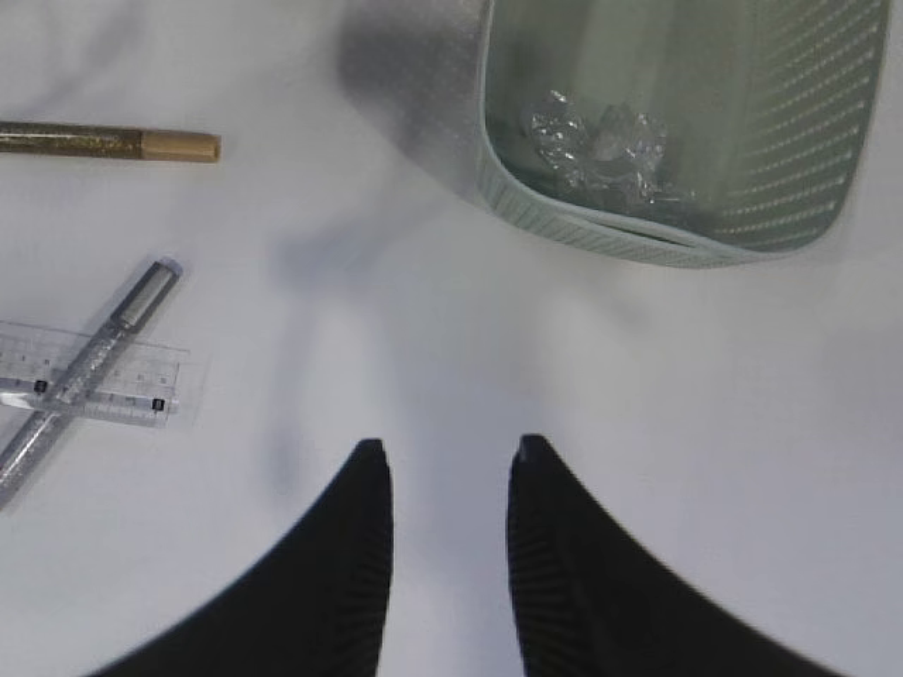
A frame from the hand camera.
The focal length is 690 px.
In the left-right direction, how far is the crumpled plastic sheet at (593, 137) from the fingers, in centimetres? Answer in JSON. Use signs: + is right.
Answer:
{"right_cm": 7.1}
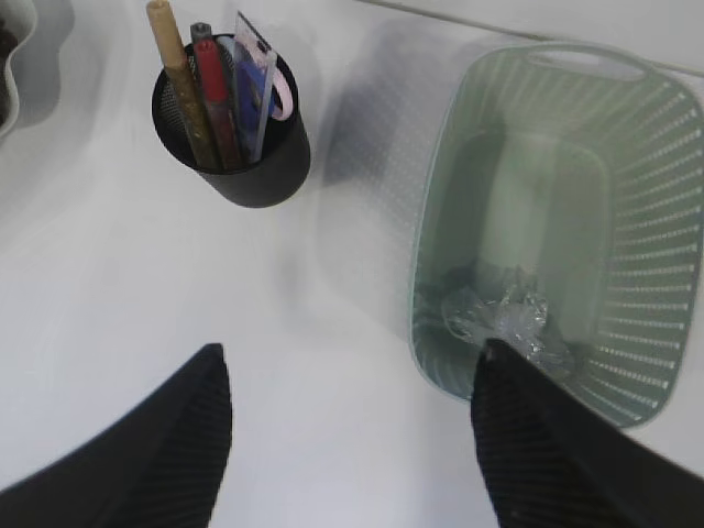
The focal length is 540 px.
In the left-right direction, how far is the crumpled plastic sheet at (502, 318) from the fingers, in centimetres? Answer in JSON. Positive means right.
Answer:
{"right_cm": 10.2}
